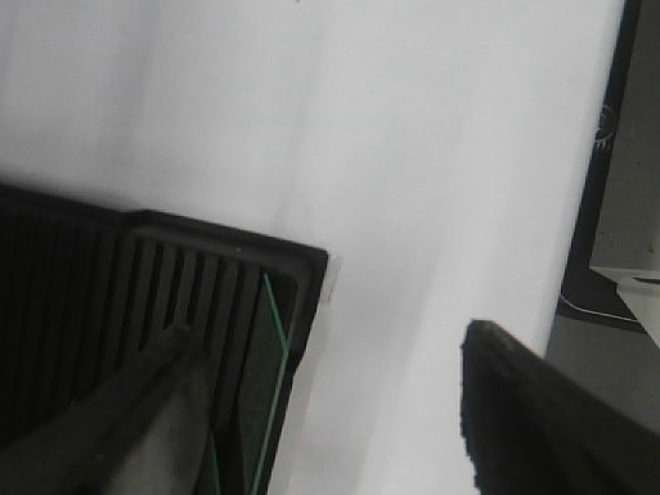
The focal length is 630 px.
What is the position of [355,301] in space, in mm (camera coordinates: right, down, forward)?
(12, 26, 303)

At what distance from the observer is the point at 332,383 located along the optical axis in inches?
12.11

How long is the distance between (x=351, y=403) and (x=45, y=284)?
15.1cm

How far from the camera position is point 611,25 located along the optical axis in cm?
27.7

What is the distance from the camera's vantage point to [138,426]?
8.5 centimetres

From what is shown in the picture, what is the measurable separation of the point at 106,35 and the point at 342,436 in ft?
0.742

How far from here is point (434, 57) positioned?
0.943 ft

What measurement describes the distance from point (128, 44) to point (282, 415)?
19.4 cm

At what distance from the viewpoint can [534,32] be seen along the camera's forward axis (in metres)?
0.281

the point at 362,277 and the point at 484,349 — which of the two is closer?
the point at 484,349

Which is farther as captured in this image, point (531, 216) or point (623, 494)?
point (531, 216)

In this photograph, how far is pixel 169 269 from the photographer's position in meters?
0.276

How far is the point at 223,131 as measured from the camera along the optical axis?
302 millimetres

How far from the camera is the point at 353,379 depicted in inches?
12.06

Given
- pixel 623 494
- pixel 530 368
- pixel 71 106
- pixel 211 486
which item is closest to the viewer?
pixel 623 494

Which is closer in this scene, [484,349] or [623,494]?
[623,494]

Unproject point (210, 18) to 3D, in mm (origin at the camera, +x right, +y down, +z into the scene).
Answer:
(-57, -110, 298)

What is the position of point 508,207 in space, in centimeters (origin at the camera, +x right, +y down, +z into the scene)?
(8.2, -1.8, 29.0)

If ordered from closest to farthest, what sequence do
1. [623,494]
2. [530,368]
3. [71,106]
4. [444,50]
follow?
[623,494] → [530,368] → [444,50] → [71,106]

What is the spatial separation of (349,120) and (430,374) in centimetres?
12.6

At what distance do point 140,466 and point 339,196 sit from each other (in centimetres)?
22.2

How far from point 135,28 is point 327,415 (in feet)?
0.687

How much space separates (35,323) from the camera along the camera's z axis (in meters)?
0.287
